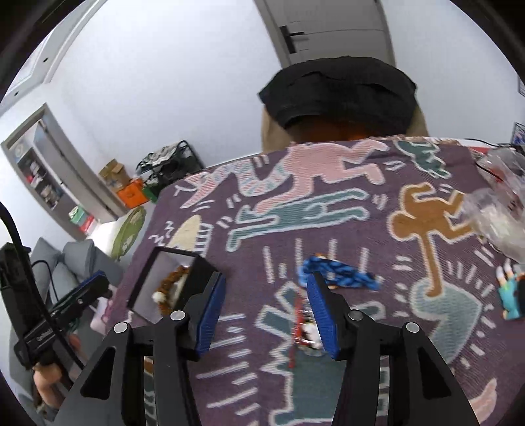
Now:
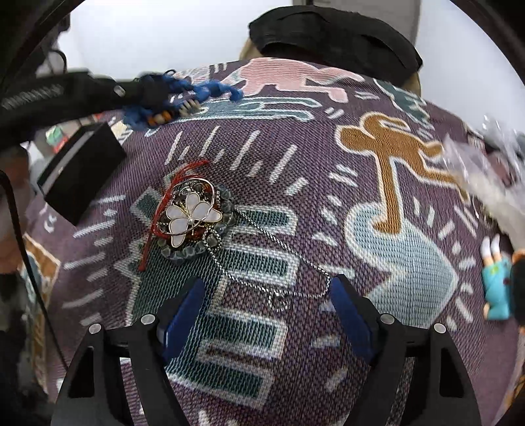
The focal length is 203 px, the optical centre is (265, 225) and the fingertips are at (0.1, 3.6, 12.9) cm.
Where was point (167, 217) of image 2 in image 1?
[304, 331]
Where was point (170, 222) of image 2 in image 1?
[309, 334]
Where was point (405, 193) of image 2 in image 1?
[442, 261]
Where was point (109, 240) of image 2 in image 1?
[246, 352]
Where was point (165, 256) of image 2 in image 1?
[310, 354]
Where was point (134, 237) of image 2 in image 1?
[273, 346]
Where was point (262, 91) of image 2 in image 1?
[315, 187]
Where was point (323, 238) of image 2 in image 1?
[400, 313]
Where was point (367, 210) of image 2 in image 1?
[421, 285]
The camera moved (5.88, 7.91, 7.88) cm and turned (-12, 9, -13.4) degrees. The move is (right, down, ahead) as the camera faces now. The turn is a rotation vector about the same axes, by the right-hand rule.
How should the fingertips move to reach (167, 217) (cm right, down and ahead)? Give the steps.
In image 1: (304, 331)
Lens distortion: too large to triangulate
Estimated depth ~ 13.6 cm
Right of the camera ~ -7.2 cm
Down from the camera ~ -0.6 cm
From the fingertips = (right, down, depth) - fingertips = (-7.2, -0.6, 13.6) - (0.1, 3.6, 12.9) = (-7.3, -4.2, 0.7) cm
Between the fingers? no
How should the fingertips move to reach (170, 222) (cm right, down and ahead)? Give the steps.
In image 1: (309, 334)
Lens distortion: too large to triangulate
Estimated depth ~ 13.2 cm
Right of the camera ~ -6.7 cm
Down from the camera ~ -0.2 cm
From the fingertips = (right, down, depth) - fingertips = (-6.7, -0.2, 13.2) - (0.1, 3.6, 12.9) = (-6.8, -3.8, 0.3) cm
Between the fingers? no
